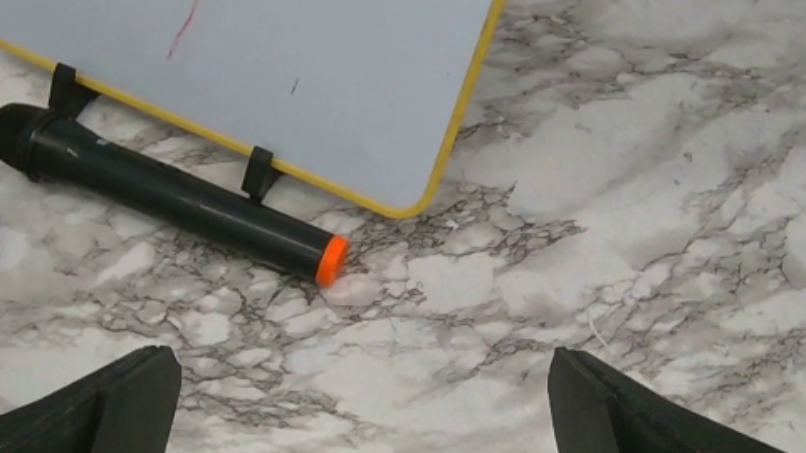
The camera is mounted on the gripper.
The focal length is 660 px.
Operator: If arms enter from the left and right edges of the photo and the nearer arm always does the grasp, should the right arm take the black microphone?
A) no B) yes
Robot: A)
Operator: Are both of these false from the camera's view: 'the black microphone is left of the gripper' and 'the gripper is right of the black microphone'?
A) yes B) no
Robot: B)
